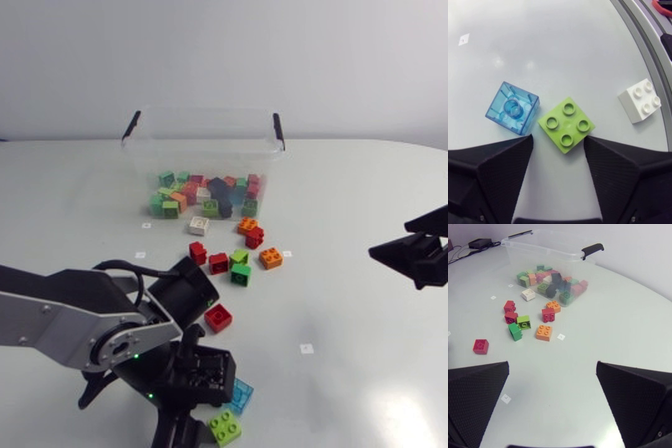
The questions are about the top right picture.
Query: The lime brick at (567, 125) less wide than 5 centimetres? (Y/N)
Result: Y
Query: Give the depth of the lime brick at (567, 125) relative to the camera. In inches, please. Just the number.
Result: 4.0
